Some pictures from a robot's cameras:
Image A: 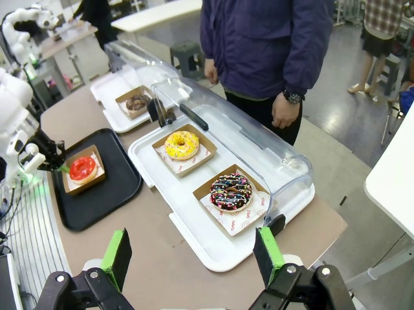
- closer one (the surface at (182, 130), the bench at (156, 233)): The bench at (156, 233).
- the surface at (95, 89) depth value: 96.8 cm.
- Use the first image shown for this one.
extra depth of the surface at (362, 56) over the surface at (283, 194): 221.6 cm.
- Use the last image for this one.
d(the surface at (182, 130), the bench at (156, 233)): 31.0 cm.
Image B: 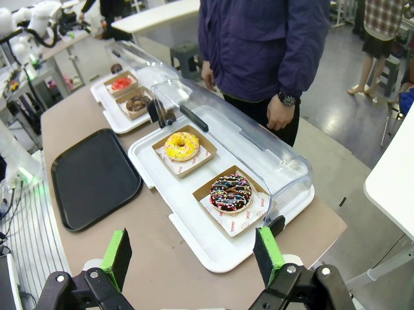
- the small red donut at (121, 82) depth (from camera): 92.7 cm.
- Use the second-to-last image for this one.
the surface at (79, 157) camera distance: 67.7 cm.
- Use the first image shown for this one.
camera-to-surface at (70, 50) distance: 238.3 cm.
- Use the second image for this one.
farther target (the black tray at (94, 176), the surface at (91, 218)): The black tray at (94, 176).
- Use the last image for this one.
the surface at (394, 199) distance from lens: 46.4 cm.
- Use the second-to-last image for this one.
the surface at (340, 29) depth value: 329.8 cm.
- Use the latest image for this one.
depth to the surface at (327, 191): 142.9 cm.
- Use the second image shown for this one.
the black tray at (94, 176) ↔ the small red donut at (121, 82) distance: 47.5 cm.
